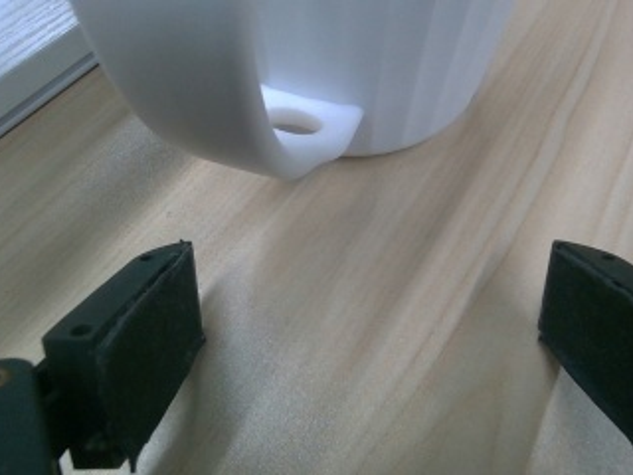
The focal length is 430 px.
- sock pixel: sock not visible
- pixel 380,224 distance to camera (millimetres): 113
- pixel 351,329 depth value (millimetres): 100
- farther of the mug at 404,60 and pixel 86,103: pixel 86,103
